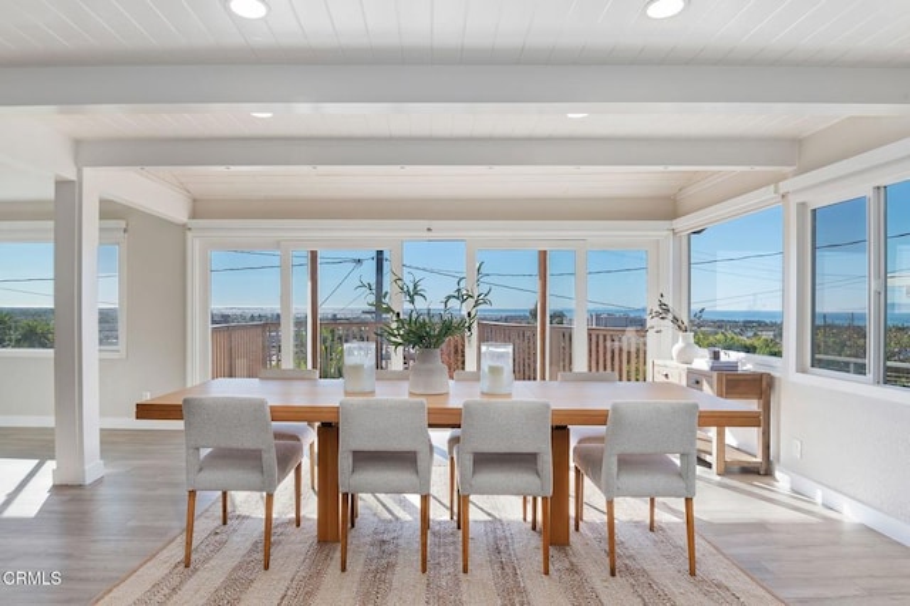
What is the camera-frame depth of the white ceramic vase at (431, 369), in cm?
300.0
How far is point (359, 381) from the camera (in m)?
2.98
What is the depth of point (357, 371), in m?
2.99
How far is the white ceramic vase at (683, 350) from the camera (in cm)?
458.6
